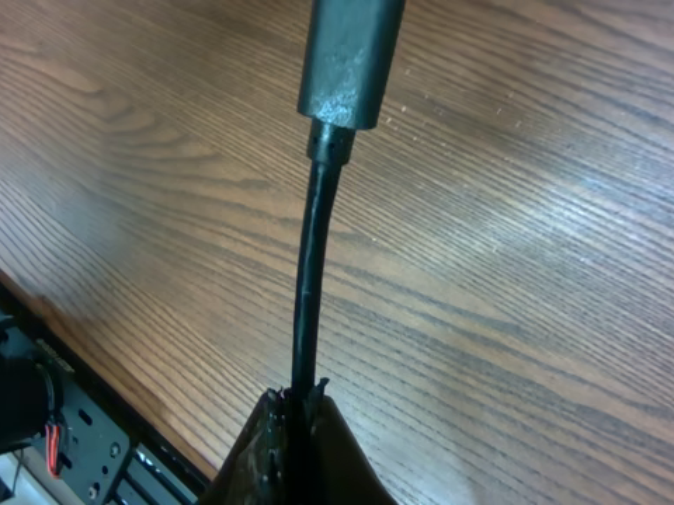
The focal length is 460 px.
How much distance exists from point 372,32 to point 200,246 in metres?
0.278

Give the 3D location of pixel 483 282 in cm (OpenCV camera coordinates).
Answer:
(8.1, 1.7, 25.9)

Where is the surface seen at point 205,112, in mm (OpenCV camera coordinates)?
(-96, -102, 327)

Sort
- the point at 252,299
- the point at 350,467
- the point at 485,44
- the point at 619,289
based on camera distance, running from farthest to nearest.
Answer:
the point at 252,299 > the point at 485,44 > the point at 619,289 > the point at 350,467

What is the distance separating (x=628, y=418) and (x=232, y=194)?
0.867ft

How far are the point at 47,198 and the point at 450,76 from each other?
1.131 feet

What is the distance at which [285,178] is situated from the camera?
11.94 inches

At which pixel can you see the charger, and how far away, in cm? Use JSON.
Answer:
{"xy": [312, 267], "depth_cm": 8.4}

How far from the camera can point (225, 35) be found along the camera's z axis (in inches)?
12.73

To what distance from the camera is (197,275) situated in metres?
0.325

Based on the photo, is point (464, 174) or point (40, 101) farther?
point (40, 101)

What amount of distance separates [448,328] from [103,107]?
320 millimetres

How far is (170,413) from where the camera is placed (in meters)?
0.331

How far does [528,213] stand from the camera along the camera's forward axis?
0.252 m

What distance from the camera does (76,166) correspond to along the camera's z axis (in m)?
0.372

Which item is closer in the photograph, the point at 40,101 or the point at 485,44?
the point at 485,44

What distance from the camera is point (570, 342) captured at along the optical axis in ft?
0.799

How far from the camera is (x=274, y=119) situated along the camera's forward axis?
30.7cm
